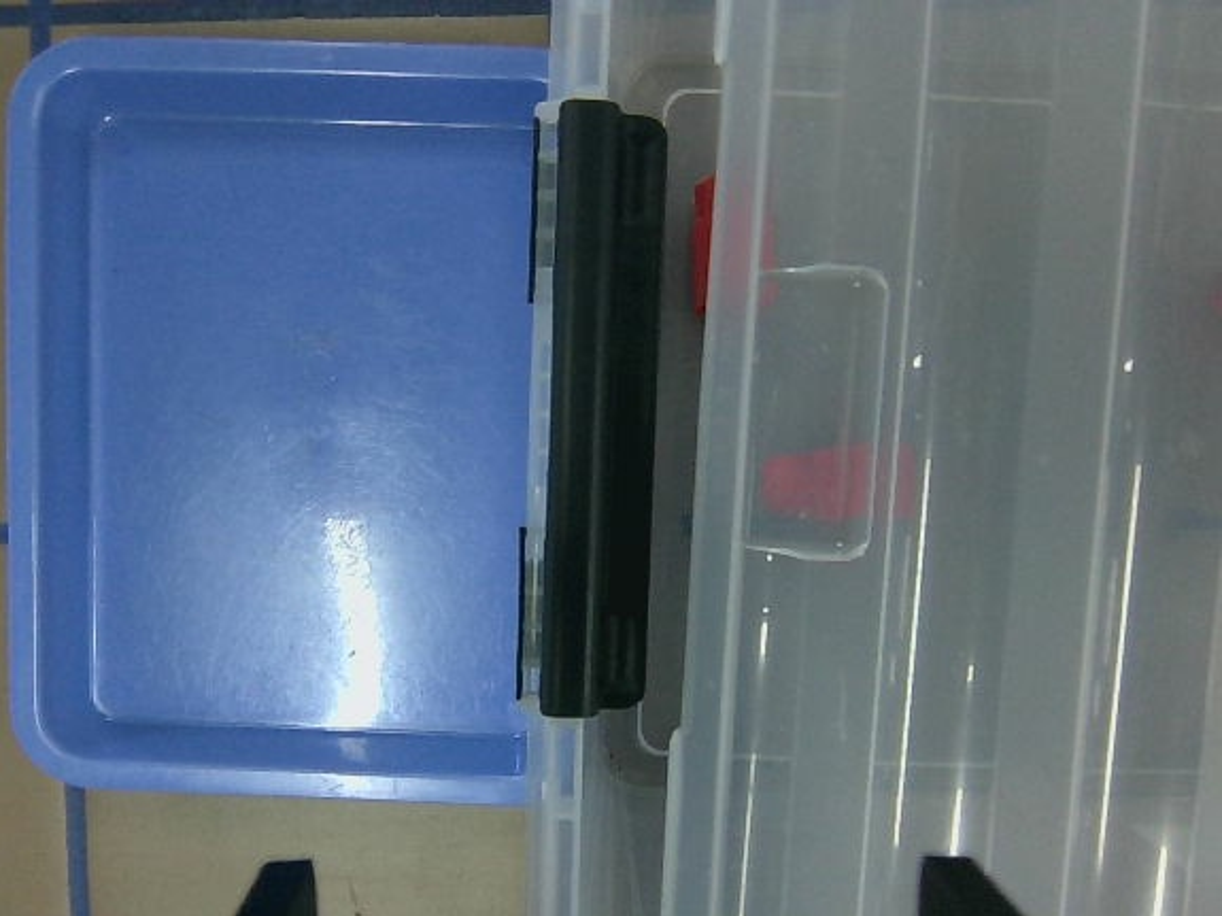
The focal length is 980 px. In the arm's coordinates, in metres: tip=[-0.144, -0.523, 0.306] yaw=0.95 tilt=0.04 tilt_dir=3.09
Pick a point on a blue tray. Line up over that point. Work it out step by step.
Blue tray: at (270, 328)
Going straight down, the gripper lands at: (599, 677)
Gap right in the picture ≈ -0.145 m
Gap up in the picture ≈ 0.124 m
Picture right, in the arm's axes = (cos(yaw), sin(yaw)) = (cos(0.95), sin(0.95)) = (0.582, 0.813)
Picture up, in the arm's axes = (-sin(yaw), cos(yaw)) = (-0.813, 0.582)
Move = gap right × picture right + gap up × picture up = -0.145 × (0.582, 0.813) + 0.124 × (-0.813, 0.582) = (-0.185, -0.046) m
Target = tip + move = (-0.144, -0.523) + (-0.185, -0.046) = (-0.329, -0.569) m
Length of the move = √((-0.185)² + (-0.046)²) = 0.191 m
Lined up to begin with (within 0.02 m)? 0.191 ≥ 0.02, so no
